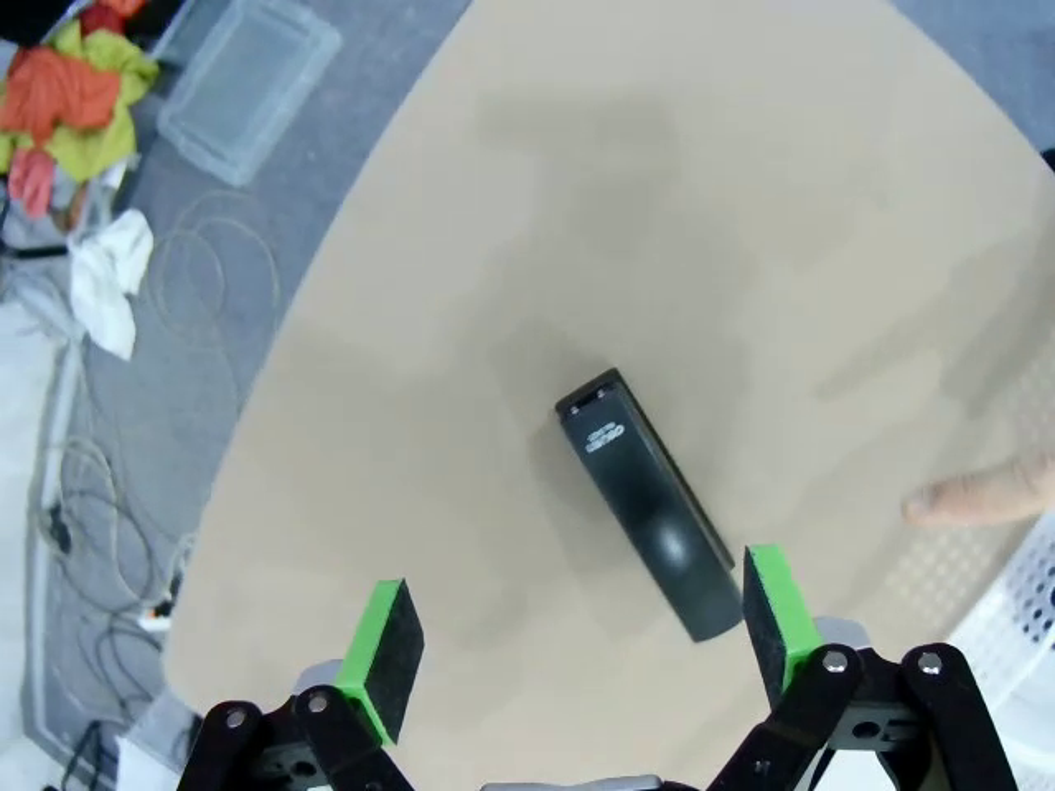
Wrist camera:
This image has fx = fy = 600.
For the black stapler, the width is 3 cm.
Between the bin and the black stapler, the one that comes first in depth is the black stapler.
